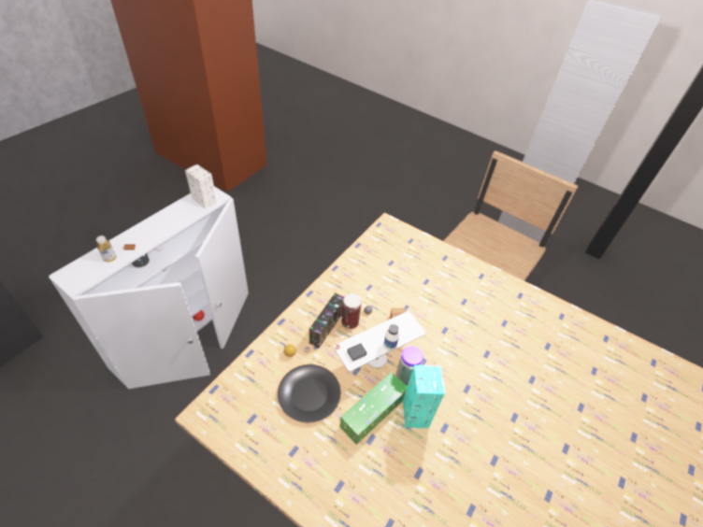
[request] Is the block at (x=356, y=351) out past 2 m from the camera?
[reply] No.
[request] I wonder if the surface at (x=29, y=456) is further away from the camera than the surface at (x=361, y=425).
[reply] Yes.
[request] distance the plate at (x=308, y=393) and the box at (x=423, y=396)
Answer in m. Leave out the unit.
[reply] 0.36
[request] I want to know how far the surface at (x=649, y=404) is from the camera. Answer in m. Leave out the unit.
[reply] 1.39
